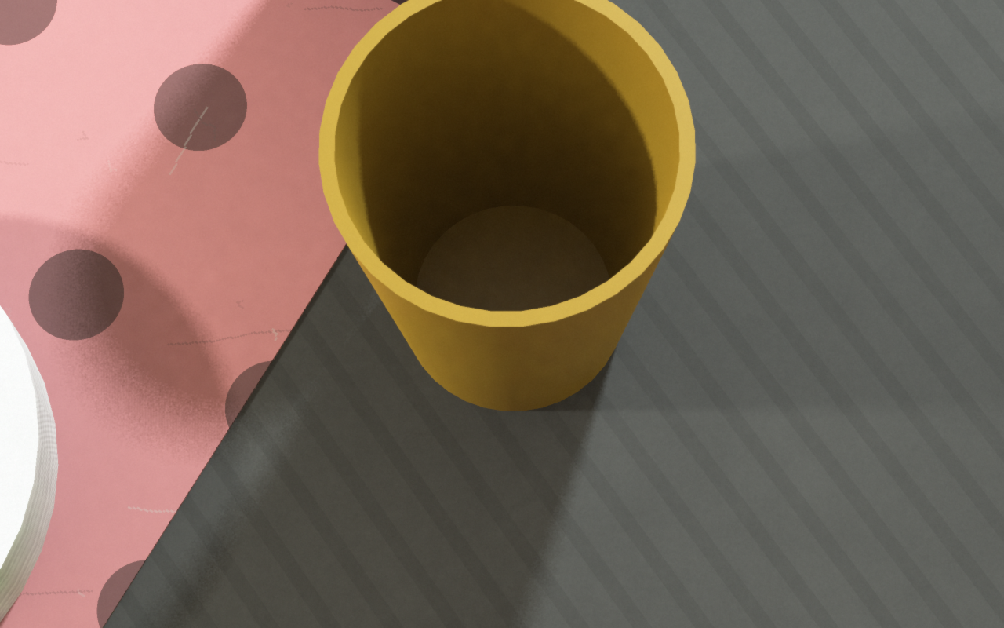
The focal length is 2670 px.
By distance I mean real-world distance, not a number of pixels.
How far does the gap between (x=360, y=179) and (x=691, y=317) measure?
0.101 m

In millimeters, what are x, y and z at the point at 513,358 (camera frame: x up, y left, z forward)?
(-9, -2, 527)

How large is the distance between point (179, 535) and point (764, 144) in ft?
0.522

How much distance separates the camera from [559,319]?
49.4 cm

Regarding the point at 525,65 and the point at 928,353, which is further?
the point at 928,353

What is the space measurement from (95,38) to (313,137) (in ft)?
0.187

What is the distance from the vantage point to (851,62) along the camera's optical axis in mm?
615

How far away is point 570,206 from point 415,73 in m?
0.073

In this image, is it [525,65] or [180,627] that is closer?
[525,65]

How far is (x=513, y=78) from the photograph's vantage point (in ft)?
1.795

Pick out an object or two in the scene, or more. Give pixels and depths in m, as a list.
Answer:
- cup [508,184]: 0.592 m

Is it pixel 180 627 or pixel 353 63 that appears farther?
pixel 180 627

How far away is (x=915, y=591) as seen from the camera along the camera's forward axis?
57.8 centimetres

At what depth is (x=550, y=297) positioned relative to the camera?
23.43 inches

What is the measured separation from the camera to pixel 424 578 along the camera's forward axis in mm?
581

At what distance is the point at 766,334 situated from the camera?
0.596 m

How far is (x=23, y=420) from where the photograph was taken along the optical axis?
56.7cm

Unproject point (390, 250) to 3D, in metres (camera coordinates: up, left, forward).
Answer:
(0.014, 0.024, 0.564)
